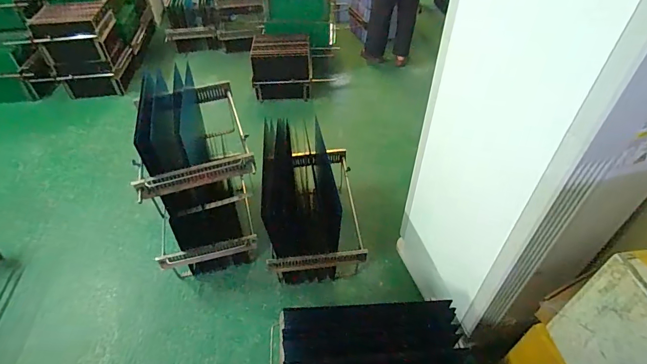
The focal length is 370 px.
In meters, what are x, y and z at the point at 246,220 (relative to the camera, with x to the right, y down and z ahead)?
(-0.357, 0.178, 1.732)

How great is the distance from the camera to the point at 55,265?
1.909 meters

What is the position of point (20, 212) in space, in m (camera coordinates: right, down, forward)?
(-1.762, 0.174, 2.164)

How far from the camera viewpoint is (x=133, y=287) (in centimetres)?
180.1

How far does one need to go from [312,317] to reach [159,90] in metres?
1.111

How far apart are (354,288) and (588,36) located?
4.603ft

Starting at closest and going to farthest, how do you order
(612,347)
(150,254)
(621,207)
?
(612,347) < (621,207) < (150,254)

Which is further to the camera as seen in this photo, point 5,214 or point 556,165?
point 5,214

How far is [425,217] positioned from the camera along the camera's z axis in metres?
1.621

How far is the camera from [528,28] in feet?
2.862

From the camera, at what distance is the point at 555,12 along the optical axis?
0.794m

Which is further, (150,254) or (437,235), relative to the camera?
(150,254)

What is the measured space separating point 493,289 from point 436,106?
26.09 inches

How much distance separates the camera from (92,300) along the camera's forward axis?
1.771 metres

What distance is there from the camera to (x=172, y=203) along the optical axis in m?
1.499

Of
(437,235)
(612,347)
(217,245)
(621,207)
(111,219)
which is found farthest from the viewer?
(111,219)

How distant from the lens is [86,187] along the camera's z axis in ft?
7.650

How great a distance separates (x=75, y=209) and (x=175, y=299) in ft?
3.211

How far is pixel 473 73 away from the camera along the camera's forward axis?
1087 mm

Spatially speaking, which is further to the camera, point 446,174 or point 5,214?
point 5,214

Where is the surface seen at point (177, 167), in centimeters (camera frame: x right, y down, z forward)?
(-52.7, -5.4, 134.7)

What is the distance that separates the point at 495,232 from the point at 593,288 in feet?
1.787

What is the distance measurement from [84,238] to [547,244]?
7.102ft
